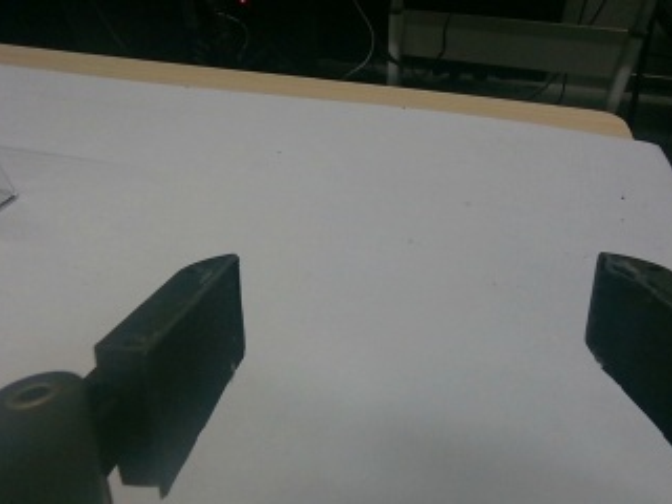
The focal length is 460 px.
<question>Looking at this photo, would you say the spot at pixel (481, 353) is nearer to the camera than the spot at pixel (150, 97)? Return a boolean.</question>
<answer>True</answer>
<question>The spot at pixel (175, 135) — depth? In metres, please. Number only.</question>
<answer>0.351</answer>
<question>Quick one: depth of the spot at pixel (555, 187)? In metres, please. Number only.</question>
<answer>0.283</answer>
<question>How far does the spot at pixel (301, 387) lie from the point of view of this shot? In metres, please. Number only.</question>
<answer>0.189</answer>
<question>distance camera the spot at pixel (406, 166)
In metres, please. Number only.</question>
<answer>0.307</answer>
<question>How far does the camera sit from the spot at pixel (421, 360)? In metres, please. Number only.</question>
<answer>0.195</answer>
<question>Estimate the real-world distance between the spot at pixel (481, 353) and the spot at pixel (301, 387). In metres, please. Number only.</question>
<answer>0.079</answer>
